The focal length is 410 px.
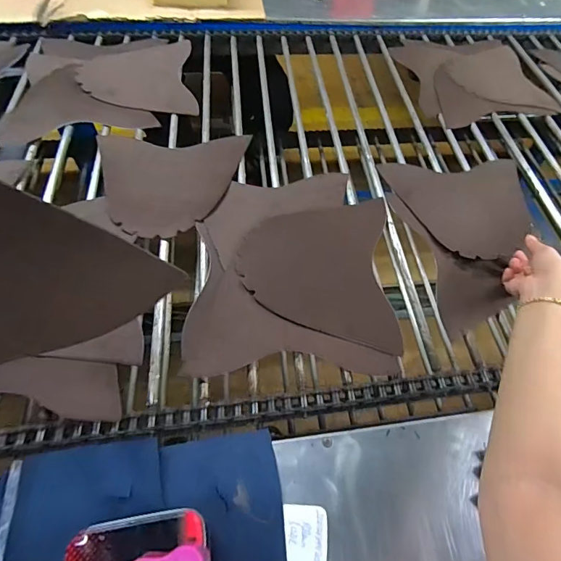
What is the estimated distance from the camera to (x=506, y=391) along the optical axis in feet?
1.289

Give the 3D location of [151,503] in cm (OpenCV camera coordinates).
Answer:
(-11.9, 20.7, 41.4)

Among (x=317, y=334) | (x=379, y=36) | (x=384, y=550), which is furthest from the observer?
(x=379, y=36)

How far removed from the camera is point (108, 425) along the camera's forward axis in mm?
479

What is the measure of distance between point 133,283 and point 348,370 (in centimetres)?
34.8

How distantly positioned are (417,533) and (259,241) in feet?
1.248

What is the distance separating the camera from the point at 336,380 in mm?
507

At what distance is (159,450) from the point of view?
435 millimetres

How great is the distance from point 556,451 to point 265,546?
27.0 cm

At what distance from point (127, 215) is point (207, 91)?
1.097 feet

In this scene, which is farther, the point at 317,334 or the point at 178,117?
the point at 178,117

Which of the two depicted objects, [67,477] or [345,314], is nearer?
[67,477]

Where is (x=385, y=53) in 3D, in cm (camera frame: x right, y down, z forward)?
(24.0, -52.2, 87.8)

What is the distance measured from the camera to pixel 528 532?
0.281m

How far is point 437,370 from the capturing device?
51.3cm

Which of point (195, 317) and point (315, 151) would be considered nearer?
point (195, 317)

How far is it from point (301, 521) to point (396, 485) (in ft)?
0.339

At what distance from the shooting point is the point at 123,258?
0.728 feet

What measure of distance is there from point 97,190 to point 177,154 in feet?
0.453

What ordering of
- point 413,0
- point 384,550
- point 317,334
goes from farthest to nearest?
1. point 413,0
2. point 317,334
3. point 384,550

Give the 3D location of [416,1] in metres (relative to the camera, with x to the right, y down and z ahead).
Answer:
(0.363, -0.748, 1.002)

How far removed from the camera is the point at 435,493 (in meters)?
0.430

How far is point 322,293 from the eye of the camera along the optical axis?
21.64 inches
